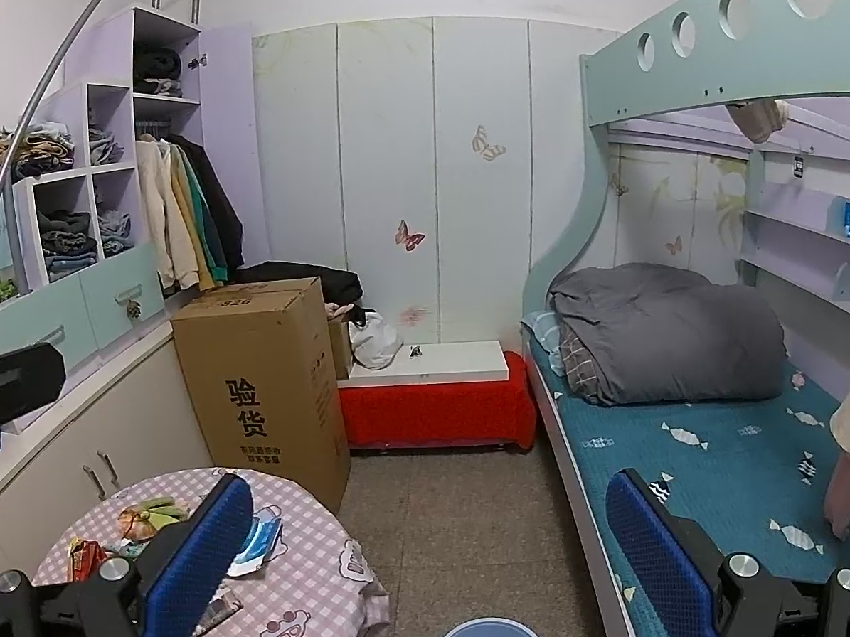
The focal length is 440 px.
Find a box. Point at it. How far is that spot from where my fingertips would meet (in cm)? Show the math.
Where the fingertips would meet: pixel (435, 474), depth ≈ 12.9 cm
Box: pixel (338, 328), depth ≈ 168.9 cm
Forward = object depth − fingertip depth = 168.9 − 12.9 = 156.0 cm
Right of the fingertips ≈ -36.5 cm
Down from the fingertips ≈ -13.4 cm
Straight-line distance = √(forward² + right² + down²) = √(156.0² + (-36.5)² + (-13.4)²) = 160.8 cm
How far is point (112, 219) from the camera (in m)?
1.136
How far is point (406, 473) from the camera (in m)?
1.779
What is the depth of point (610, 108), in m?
1.285
